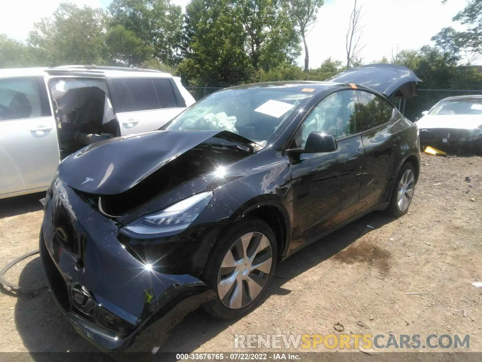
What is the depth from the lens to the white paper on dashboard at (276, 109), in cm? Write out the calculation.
Edge pixels: (254, 111), (294, 105)
Physical span across the view ≈ 36.7 cm
Span in the image = √((294 - 254)² + (111 - 105)²) = 40 px
Focal length ≈ 340 px
Depth = focal length · physical span / span in the image = 340 · 36.7 / 40 = 312.0 cm
